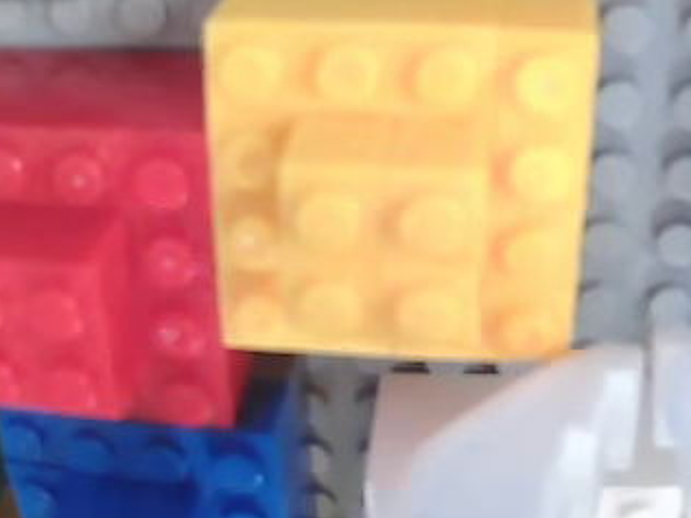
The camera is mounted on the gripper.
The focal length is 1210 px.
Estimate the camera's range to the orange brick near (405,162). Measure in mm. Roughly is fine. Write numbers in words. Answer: Ninety-three millimetres.
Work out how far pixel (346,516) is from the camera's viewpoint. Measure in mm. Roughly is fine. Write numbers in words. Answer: One hundred fifty-three millimetres.
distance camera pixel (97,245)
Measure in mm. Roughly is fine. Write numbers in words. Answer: One hundred three millimetres.
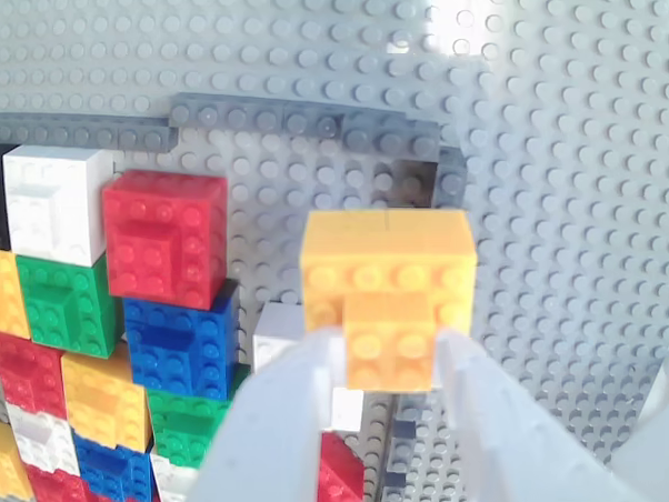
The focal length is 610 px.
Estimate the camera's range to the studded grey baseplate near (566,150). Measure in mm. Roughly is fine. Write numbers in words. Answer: One hundred sixty-one millimetres.
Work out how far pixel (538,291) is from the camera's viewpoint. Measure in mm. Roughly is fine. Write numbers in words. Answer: One hundred eighty-one millimetres.
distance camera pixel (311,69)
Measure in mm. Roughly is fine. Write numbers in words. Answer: One hundred sixty-three millimetres.
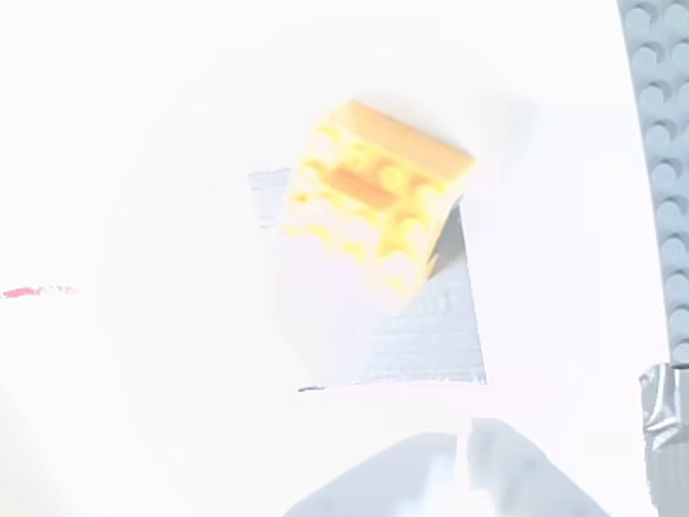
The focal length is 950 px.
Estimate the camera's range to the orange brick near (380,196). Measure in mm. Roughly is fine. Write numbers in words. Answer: One hundred ninety-three millimetres.
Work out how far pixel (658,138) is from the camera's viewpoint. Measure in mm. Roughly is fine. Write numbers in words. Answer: One hundred eighty-four millimetres.
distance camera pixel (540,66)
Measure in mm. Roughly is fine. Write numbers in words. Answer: One hundred ninety-two millimetres.
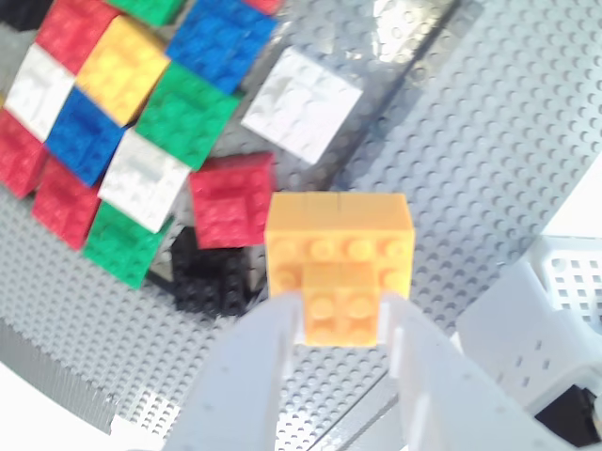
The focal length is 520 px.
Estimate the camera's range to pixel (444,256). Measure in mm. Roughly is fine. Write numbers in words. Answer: Two hundred twenty-five millimetres.
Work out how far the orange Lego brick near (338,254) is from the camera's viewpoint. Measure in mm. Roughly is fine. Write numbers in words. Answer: One hundred fifteen millimetres.
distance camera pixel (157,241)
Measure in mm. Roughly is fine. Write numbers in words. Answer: Two hundred eighteen millimetres.
